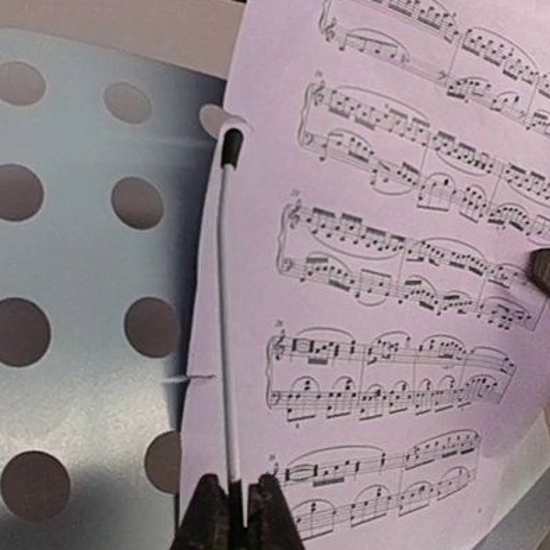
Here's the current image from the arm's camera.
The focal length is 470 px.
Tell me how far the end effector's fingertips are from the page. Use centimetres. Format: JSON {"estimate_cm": 17.0}
